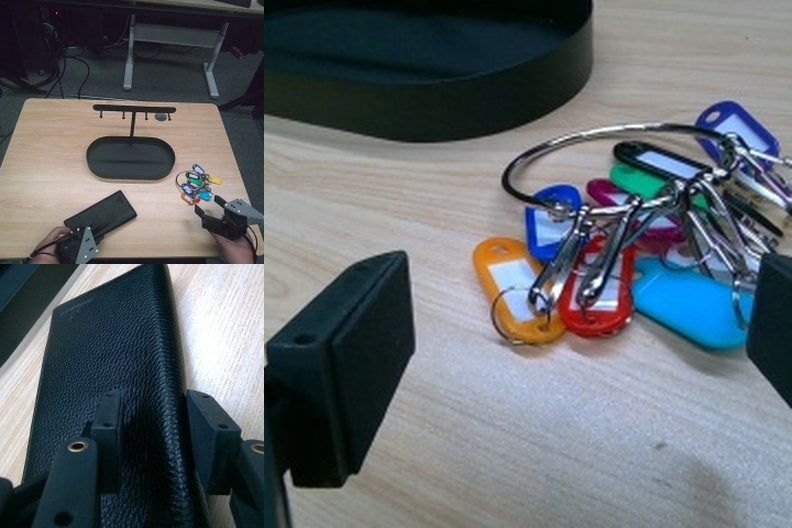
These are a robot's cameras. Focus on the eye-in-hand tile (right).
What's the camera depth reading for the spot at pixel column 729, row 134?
The spot at pixel column 729, row 134 sits about 172 millimeters away.
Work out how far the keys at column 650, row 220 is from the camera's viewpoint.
Roughly 146 millimeters.
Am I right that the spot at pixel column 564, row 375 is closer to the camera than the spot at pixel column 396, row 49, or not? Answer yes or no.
Yes.
